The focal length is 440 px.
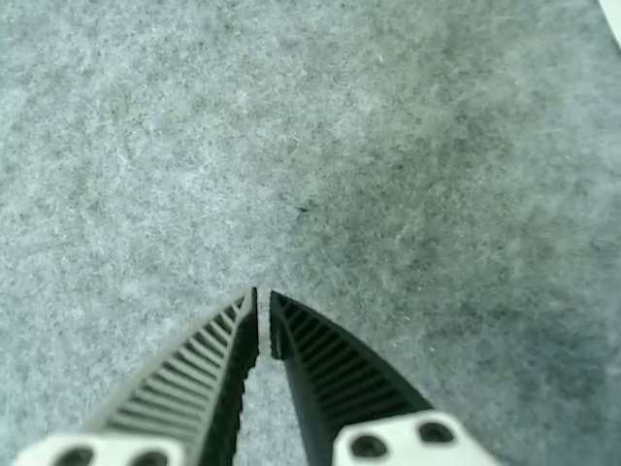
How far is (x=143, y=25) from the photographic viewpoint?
166 millimetres

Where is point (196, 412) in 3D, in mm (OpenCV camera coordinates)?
(-19, 33, 81)

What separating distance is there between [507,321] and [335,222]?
0.196ft

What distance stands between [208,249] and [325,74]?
0.236 feet

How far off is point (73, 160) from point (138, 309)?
0.062 metres

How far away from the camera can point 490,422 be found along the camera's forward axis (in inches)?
5.17

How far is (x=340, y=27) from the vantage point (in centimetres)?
14.9

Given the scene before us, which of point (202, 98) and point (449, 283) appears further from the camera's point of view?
point (202, 98)

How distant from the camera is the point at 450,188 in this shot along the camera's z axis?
13.8 cm

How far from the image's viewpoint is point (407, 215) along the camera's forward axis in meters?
0.140

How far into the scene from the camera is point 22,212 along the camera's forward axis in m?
0.172

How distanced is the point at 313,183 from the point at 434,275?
48mm

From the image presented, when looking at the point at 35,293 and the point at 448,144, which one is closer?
the point at 448,144

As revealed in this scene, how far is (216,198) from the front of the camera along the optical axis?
15.5 centimetres

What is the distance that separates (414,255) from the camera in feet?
0.455

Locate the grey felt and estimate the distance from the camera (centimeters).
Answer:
(388,146), 14.3 centimeters

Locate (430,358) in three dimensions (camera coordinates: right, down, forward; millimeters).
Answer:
(40, 40, 136)
